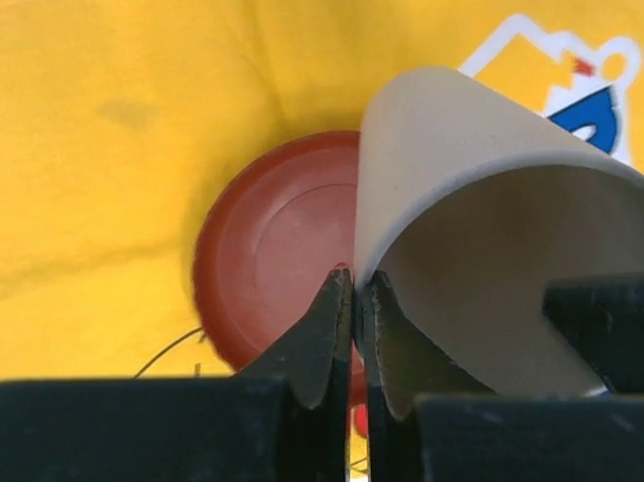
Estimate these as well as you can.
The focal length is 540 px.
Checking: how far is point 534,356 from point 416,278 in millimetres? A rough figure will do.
about 53 mm

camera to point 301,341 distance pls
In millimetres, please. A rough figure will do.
about 96 mm

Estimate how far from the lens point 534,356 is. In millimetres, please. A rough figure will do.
about 167 mm

